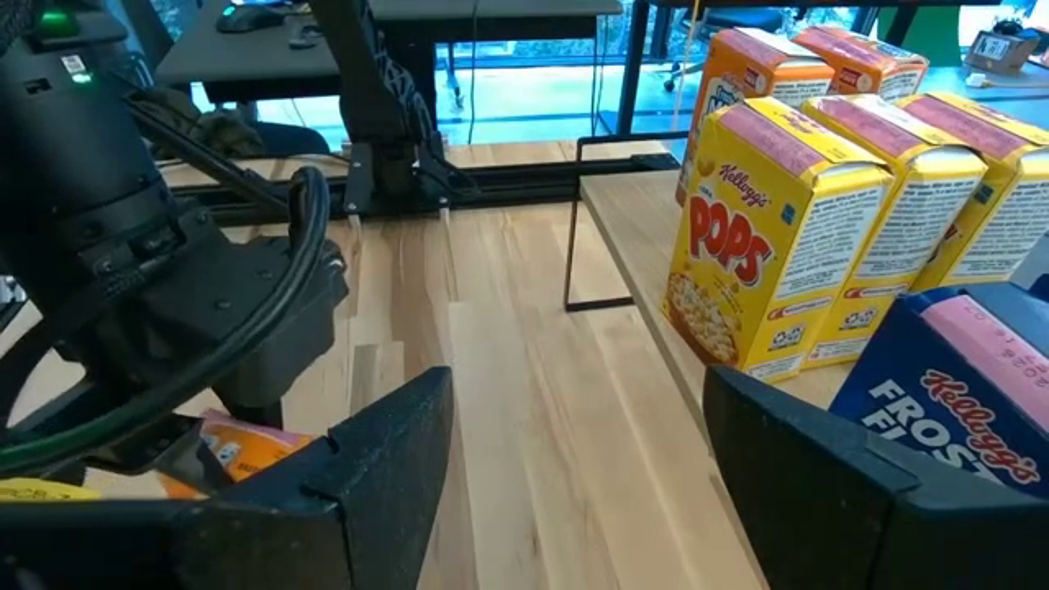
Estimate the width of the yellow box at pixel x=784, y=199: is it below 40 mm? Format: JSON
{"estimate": false}
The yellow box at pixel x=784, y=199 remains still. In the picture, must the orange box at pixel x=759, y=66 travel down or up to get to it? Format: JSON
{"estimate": "down"}
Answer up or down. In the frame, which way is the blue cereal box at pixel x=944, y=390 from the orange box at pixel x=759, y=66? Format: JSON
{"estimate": "down"}
